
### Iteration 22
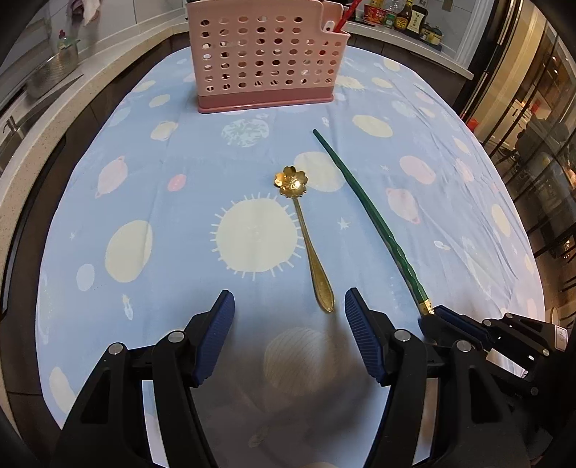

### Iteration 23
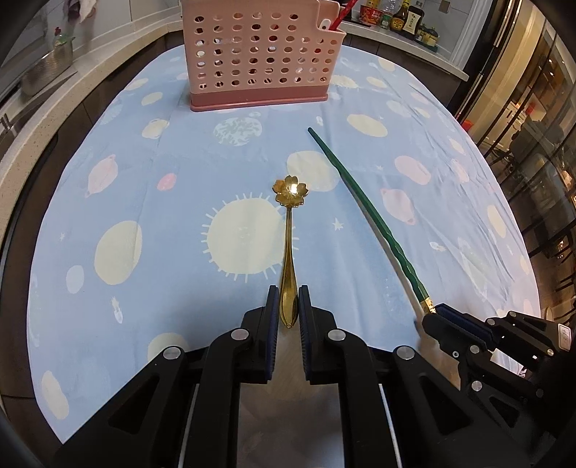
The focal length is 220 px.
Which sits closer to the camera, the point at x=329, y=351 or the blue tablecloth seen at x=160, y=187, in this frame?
the point at x=329, y=351

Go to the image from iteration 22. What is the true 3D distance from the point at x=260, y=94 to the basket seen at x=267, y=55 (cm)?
5.3 centimetres

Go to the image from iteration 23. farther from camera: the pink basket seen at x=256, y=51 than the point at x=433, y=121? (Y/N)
N

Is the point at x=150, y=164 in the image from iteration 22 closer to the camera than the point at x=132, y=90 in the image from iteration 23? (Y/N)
Y

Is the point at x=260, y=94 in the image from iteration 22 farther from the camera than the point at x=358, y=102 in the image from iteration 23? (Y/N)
N

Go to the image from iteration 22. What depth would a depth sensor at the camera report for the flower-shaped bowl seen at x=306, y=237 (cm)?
16.7 centimetres

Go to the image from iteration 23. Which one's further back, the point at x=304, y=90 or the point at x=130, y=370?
the point at x=304, y=90

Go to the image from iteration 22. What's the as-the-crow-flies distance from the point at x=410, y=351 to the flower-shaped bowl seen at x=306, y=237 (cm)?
11.5 centimetres

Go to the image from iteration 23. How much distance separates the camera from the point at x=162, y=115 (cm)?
21.3 centimetres

